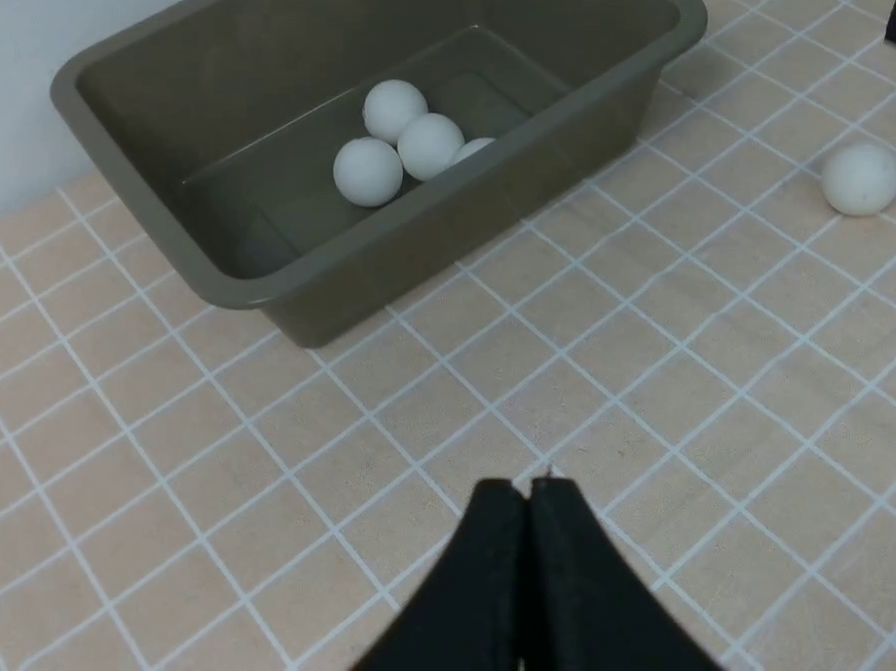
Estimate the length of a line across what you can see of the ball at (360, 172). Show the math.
Real size ≈ 3.9 cm
Edges: (333, 172), (402, 172)
Size in the image = 402 − 333 = 69 px
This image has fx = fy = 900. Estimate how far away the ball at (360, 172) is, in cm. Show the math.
Depth = focal length × real size ÷ size in the image = 900 × 3.9 ÷ 69 = 50.9 cm
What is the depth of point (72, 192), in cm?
57.3
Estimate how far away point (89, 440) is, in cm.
45.9
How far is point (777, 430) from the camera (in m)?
0.43
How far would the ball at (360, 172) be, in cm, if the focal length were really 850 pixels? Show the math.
Depth = focal length × real size ÷ size in the image = 850 × 3.9 ÷ 69 = 48.0 cm
